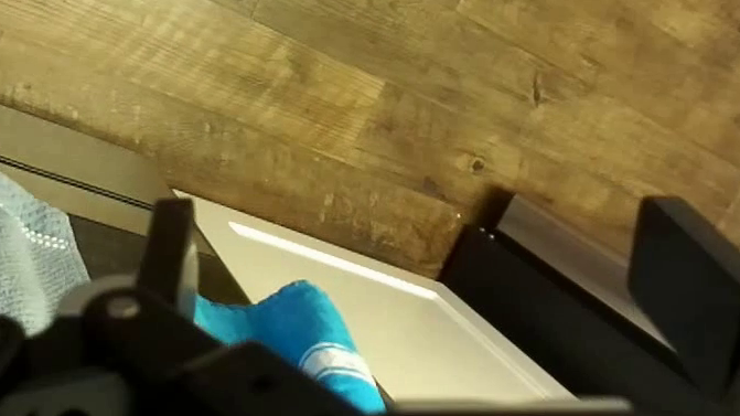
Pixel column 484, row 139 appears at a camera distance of 5.1 feet.
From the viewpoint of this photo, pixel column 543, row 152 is 5.3 feet away.
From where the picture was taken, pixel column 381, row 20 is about 4.4 feet away.
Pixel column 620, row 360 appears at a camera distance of 4.3 feet.
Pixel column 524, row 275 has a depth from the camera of 5.0 feet.
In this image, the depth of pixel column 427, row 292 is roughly 4.9 feet.
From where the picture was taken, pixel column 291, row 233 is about 4.6 feet away.
